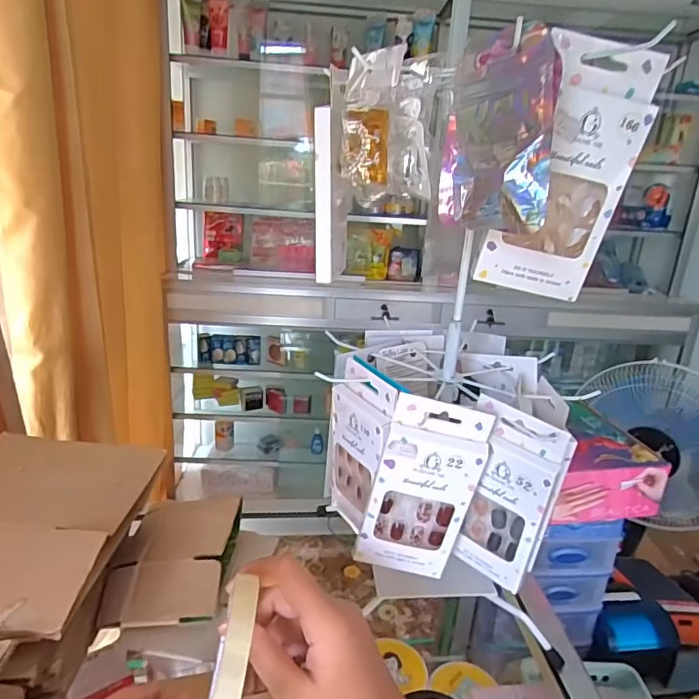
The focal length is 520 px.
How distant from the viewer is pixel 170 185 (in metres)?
1.807

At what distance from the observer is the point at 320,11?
179.4cm

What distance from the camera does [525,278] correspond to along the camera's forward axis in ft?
1.098

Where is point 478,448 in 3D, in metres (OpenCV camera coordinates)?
(0.089, 0.068, 0.358)

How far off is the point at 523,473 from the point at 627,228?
2152mm

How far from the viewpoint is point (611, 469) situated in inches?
21.89

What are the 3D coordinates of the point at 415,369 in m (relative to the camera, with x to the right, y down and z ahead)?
(0.057, 0.017, 0.450)

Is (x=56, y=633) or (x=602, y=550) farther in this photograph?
(x=602, y=550)

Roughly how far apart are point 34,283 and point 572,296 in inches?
40.07

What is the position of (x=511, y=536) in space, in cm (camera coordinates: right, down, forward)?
(12.0, 13.8, 38.3)

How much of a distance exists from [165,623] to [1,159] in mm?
888

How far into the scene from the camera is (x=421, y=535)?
1.283ft

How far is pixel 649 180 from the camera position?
2.029 m

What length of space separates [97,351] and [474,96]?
1133 mm

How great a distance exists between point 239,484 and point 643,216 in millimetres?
1907

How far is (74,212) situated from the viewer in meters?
1.071

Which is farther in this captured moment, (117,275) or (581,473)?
(117,275)

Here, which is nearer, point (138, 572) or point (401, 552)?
point (401, 552)

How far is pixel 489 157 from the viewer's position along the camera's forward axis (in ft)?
0.903

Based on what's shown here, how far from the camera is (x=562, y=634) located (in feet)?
1.510

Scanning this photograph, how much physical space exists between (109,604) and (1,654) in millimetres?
140

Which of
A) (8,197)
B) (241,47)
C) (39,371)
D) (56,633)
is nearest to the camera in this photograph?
(56,633)

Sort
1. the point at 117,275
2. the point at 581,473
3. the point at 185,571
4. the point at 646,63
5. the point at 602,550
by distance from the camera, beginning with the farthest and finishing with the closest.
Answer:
the point at 117,275, the point at 602,550, the point at 581,473, the point at 185,571, the point at 646,63
